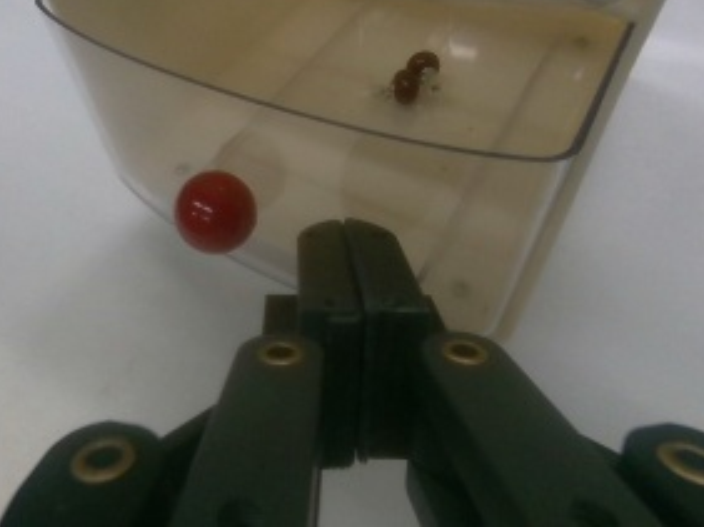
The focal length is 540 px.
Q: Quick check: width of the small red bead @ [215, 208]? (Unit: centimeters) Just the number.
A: 1.6
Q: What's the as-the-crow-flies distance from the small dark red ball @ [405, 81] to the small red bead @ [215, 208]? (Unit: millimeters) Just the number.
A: 107
